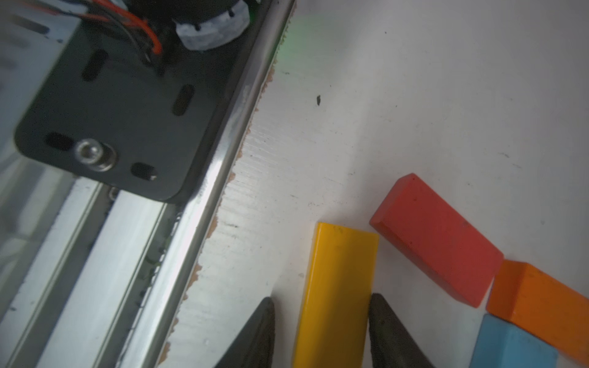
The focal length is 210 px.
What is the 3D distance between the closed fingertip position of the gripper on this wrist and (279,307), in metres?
0.018

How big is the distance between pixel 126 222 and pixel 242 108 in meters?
0.074

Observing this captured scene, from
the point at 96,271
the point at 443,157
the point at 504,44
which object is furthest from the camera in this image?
the point at 504,44

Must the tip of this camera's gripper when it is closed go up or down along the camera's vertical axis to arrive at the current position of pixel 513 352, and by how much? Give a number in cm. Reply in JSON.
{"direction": "down", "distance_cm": 2.0}

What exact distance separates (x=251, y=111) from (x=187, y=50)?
1.55 inches

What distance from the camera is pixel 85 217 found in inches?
3.54

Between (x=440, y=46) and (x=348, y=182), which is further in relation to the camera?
(x=440, y=46)

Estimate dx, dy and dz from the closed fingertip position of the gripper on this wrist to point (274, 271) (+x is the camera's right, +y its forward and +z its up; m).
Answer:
(-0.020, 0.004, 0.015)

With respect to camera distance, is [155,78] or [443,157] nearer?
[155,78]

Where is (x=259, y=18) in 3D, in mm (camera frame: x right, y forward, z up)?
(-26, 114, 89)

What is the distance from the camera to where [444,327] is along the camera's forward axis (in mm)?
105

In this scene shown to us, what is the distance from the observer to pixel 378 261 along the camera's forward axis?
0.105 metres

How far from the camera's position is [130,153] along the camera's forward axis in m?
0.091

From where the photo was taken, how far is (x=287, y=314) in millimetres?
96

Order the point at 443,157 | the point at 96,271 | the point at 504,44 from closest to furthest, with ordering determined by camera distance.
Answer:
the point at 96,271, the point at 443,157, the point at 504,44

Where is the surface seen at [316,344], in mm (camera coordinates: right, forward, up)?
(4, 81, -56)

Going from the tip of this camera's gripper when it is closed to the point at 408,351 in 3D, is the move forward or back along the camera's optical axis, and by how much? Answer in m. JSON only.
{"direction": "back", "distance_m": 0.033}

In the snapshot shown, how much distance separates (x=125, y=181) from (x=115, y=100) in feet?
0.116

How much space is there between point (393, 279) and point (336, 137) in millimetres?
76

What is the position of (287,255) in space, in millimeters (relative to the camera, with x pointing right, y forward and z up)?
(-9, 101, -30)

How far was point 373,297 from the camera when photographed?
0.090 meters

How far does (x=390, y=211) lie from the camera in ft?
0.320

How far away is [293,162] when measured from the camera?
0.109m

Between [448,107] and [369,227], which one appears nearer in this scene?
[369,227]

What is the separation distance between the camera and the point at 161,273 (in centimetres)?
9.1

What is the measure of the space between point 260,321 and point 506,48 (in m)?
0.223

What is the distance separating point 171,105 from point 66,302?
9.0 cm
